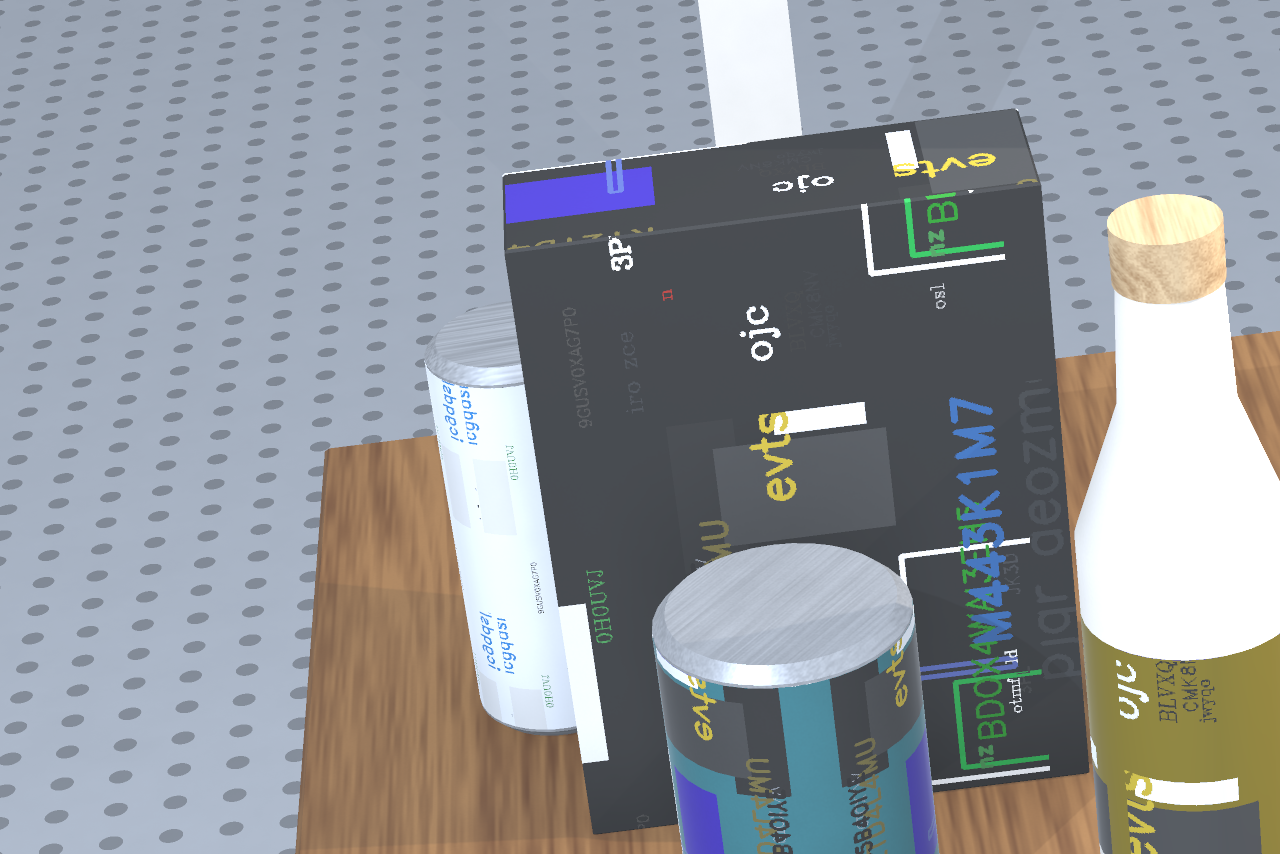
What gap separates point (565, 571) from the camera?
1199 millimetres

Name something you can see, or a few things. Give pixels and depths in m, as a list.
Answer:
- bottle (1180, 559): 1.064 m

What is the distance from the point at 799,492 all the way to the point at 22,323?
7.235ft

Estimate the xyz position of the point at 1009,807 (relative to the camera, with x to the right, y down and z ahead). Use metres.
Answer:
(0.112, 0.116, 1.230)

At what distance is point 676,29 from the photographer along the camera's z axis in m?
3.70

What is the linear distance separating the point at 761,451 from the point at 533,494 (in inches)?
3.83

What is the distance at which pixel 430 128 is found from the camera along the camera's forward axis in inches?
140.60

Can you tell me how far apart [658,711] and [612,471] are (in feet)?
0.28

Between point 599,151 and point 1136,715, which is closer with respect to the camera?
point 1136,715

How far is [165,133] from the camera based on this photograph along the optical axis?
3634 mm

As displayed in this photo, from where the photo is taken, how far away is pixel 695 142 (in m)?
3.48

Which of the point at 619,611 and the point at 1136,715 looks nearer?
the point at 1136,715

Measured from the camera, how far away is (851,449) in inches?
46.59

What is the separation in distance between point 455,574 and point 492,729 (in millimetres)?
104

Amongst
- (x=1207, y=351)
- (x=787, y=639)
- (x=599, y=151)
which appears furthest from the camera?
(x=599, y=151)

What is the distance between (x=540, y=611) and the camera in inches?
50.00

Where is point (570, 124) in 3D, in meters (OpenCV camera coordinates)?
(-0.061, -0.265, 3.542)

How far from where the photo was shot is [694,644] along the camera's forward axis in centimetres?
112.3
